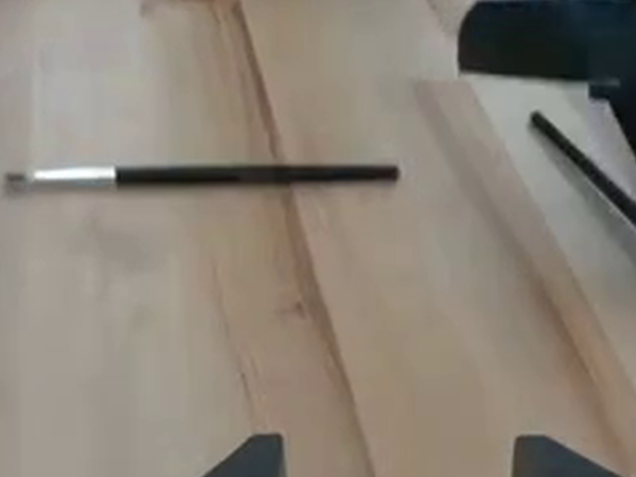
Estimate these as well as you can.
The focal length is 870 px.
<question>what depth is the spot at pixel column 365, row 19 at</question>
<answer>approximately 0.415 metres</answer>
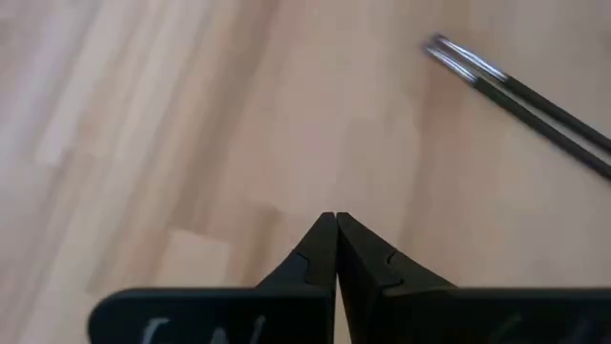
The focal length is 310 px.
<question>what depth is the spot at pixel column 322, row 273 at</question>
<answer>approximately 0.065 metres</answer>
